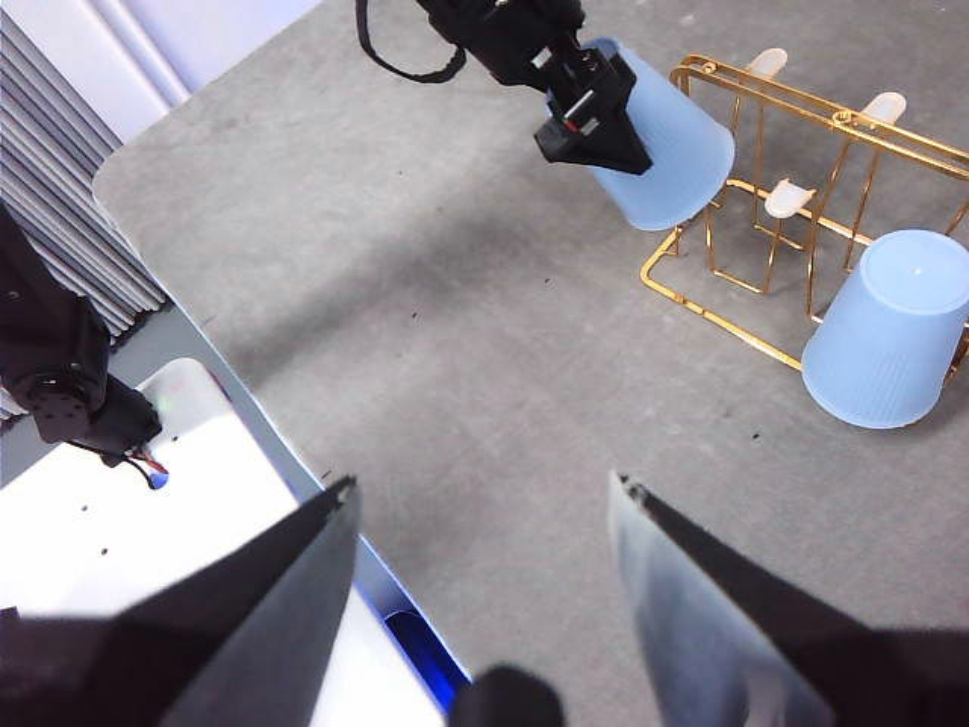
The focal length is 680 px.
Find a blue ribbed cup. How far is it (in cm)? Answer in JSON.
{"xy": [875, 359], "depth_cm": 38.2}
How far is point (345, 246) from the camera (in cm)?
66.3
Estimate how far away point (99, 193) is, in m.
0.787
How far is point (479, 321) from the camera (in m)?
0.585
